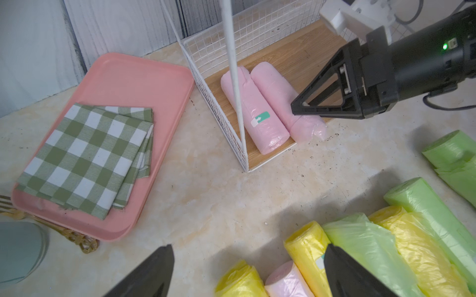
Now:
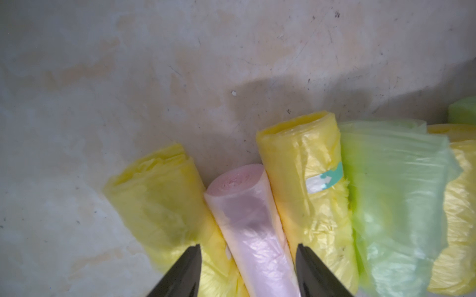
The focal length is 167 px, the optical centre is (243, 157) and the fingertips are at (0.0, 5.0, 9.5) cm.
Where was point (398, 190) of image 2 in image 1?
[360, 254]
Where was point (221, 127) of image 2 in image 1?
[263, 243]
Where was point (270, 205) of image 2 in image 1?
[302, 282]
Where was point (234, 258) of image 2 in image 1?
out of view
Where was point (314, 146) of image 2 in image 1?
[311, 242]
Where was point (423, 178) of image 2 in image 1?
[367, 244]
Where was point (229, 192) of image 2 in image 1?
[277, 281]
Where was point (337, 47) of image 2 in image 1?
[308, 187]
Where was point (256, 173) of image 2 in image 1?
[289, 266]
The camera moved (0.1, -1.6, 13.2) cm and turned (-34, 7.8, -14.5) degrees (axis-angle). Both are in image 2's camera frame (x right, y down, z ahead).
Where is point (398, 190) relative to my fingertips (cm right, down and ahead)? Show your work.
Same point in image 1: (360, 254)
Lens distortion: small
Without the rotation = (360, 254) rotated by (34, -7.8, 14.5) degrees = (303, 161)
Disparity in x = 303 - 398 = -95 px
Pixels from centre = 303 - 243 = 60 px
Depth = (focal length * move right - pixels from centre * move ahead) / disparity = (167 * 0.1 - 60 * 13.2) / (-95) = (16.7 - 792) / (-95) = -775.3 / (-95) = 8.2 cm
Right of the camera = (x - centre x) * depth / focal length = (398 - 243) * 8.2 / 167 = 7.6 cm
Down from the camera = (y - centre y) * depth / focal length = (190 - 157) * 8.2 / 167 = 1.6 cm
From the fingertips = (right, down, depth) - fingertips = (7.6, 1.6, 8.2) - (0.0, 5.0, 9.5) = (7.6, -3.4, -1.3) cm
Is that point where the fingertips would close? no
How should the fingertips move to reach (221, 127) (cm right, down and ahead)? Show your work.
Same point in image 1: (263, 243)
Lens distortion: small, but non-square pixels can throw off triangulation
Estimated depth: about 13.1 cm
Right of the camera: about -1.8 cm
Down from the camera: about -2.2 cm
From the fingertips = (right, down, depth) - fingertips = (-1.8, -2.2, 13.1) - (0.0, 5.0, 9.5) = (-1.8, -7.2, 3.6) cm
Is that point where the fingertips would close? no
